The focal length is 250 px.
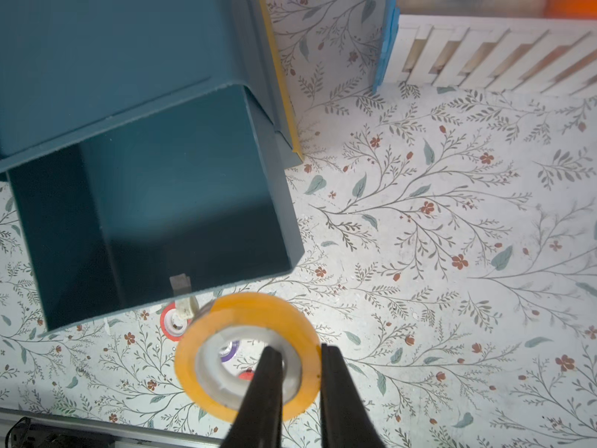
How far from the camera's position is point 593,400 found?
310mm

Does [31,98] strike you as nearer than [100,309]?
Yes

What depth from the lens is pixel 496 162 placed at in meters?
0.315

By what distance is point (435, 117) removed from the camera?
12.85 inches

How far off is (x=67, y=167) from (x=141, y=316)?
27.4cm

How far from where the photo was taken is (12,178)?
0.609ft

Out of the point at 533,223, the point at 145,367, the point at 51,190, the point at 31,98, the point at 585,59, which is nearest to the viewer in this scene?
the point at 31,98

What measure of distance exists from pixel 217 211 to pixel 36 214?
0.134 meters

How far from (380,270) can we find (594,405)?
0.297 metres

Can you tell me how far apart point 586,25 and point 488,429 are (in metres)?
0.424

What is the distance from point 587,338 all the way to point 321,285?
33.2 cm

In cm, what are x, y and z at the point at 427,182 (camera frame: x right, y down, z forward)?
(17.1, -5.2, 33.0)

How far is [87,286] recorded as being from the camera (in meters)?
0.215

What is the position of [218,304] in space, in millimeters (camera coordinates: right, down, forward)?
(-30, 28, 94)

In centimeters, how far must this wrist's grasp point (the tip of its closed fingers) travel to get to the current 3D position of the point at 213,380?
3.8

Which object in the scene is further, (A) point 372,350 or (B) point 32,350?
(B) point 32,350

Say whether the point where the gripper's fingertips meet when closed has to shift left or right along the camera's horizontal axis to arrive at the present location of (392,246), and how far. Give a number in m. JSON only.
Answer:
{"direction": "right", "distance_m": 0.127}

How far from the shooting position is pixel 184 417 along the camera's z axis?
1.325 feet

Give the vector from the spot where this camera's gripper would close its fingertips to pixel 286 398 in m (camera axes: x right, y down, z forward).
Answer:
(-0.006, 0.013, 0.000)

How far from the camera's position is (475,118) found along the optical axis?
0.318 m

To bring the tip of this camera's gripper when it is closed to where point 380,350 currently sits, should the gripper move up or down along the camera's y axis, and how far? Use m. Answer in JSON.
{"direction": "down", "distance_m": 0.113}

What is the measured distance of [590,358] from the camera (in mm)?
308

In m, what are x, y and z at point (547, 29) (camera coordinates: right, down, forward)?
(0.221, -0.161, 0.216)

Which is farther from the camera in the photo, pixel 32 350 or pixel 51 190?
pixel 32 350

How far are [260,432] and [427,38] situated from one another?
0.322 m

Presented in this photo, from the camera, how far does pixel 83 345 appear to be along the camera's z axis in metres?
0.434

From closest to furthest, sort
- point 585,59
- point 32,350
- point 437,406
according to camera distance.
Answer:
point 585,59 → point 437,406 → point 32,350
